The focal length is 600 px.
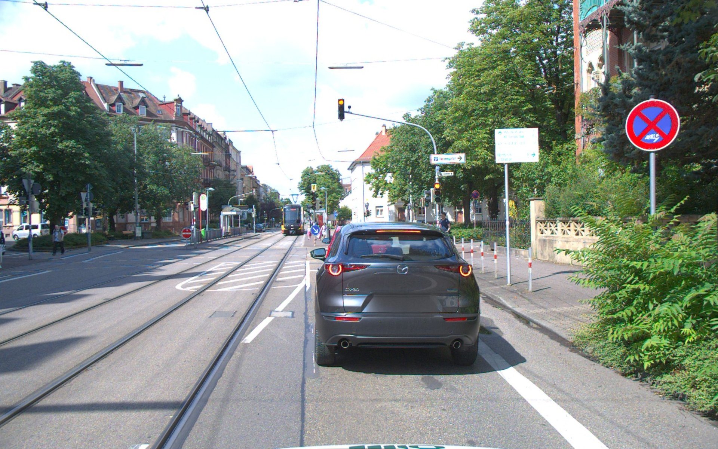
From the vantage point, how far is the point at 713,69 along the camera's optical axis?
252 inches

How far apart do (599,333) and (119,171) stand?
1996 inches

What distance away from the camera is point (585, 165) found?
2210 cm

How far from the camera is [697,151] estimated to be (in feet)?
34.9

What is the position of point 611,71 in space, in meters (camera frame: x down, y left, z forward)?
(-2.84, -4.93, 12.07)

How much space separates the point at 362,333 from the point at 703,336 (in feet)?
10.7

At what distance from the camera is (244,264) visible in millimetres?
22589

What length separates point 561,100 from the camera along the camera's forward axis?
116ft

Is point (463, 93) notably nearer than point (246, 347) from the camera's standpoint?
No

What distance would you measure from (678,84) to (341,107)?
16475 millimetres

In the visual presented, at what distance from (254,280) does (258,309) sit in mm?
5455

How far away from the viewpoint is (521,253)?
886 inches

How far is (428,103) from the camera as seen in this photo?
45.0 metres

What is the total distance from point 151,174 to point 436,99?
112 feet

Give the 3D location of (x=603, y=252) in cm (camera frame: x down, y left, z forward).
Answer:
(36, -281, 713)

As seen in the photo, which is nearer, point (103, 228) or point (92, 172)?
point (92, 172)

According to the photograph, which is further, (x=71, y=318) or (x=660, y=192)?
(x=660, y=192)

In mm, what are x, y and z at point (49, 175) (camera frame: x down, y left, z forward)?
(-3158, 22848, 43795)

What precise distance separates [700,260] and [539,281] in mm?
7910

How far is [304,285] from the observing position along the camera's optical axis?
15070 mm

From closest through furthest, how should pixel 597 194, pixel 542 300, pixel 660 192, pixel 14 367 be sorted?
pixel 14 367 < pixel 542 300 < pixel 660 192 < pixel 597 194

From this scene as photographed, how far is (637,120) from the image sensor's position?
746cm

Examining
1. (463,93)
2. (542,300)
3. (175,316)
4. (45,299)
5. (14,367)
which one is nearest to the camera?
(14,367)
